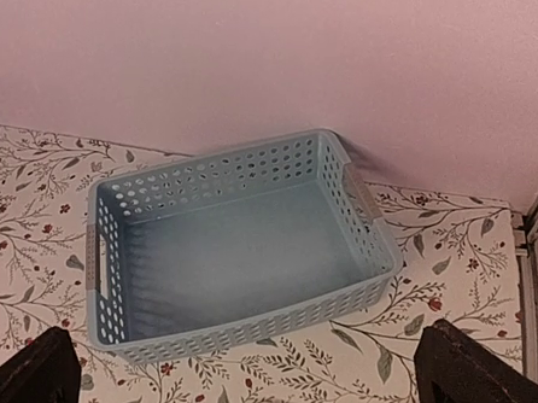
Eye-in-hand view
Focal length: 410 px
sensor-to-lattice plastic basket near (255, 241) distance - 474 millimetres
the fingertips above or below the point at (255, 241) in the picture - below
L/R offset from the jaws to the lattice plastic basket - right by 15 millimetres
